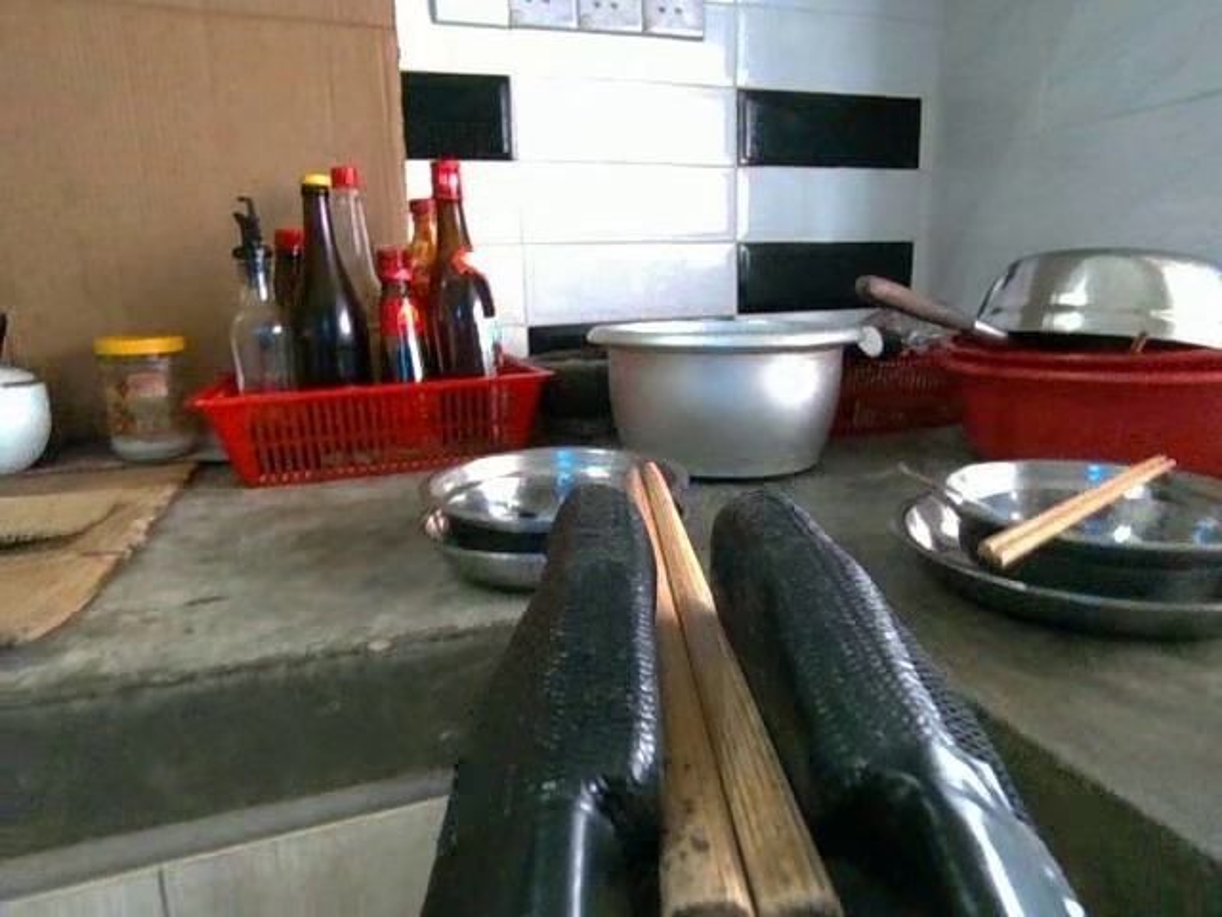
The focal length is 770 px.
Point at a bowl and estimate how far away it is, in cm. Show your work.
Position in the image: (23, 396)
Opposite edges: (25, 371), (25, 469)
Apparent size = 469 - 371 = 98 px
Physical size ~ 9.1 cm
Distance from the camera = focal length * physical size / apparent size = 770 * 9.1 / 98 = 71.5 cm
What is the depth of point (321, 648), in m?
0.373
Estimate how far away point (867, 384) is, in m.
0.820
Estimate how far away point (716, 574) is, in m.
0.092
